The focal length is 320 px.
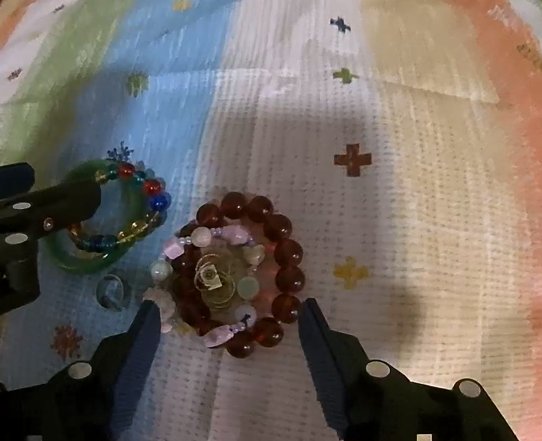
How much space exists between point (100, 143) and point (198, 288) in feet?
0.40

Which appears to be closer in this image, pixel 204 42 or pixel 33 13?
pixel 204 42

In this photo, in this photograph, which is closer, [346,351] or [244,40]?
[346,351]

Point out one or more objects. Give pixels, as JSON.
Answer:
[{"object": "dark red bead bracelet", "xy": [286, 250]}, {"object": "small clear ring", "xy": [113, 291]}]

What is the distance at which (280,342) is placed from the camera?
139 millimetres

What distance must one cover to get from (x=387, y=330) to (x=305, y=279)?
1.80 inches

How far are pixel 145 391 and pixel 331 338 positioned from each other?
10.1 centimetres

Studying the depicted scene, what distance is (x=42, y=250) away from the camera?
166mm

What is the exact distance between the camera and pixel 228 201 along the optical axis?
0.16 m

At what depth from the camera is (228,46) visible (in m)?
0.21

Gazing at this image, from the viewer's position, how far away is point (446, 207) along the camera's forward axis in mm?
154

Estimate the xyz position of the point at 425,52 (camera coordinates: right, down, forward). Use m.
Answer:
(0.115, -0.122, 0.194)

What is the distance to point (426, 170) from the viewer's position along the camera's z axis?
162 millimetres

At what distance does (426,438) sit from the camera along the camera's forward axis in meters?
0.12

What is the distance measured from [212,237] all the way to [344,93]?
0.378ft

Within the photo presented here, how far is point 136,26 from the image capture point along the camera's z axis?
236 mm

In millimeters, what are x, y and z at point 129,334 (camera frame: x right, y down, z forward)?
(-43, 35, 88)

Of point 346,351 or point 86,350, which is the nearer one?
point 346,351
